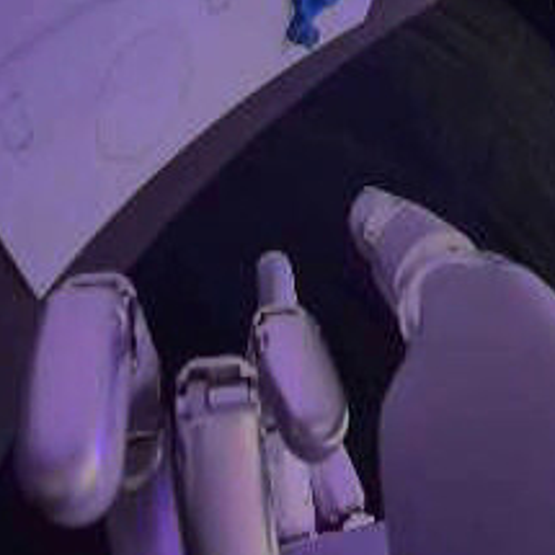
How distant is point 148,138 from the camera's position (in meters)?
0.199

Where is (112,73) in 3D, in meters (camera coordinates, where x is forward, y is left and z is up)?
(0.149, 0.079, 0.075)

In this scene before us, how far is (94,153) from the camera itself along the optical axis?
6.56 inches

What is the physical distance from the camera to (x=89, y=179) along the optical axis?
173mm

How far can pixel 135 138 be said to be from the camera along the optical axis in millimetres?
189

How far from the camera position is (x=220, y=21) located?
190 mm

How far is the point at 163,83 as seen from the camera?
184mm

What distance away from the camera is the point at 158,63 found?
17.1cm

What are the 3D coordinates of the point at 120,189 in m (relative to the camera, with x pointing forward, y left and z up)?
(0.201, 0.095, 0.042)

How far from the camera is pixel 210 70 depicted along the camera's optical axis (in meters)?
0.212

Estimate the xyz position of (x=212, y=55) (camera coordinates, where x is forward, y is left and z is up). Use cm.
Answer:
(20.4, 4.4, 10.9)

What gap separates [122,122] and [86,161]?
0.95 inches

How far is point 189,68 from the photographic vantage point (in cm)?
19.4
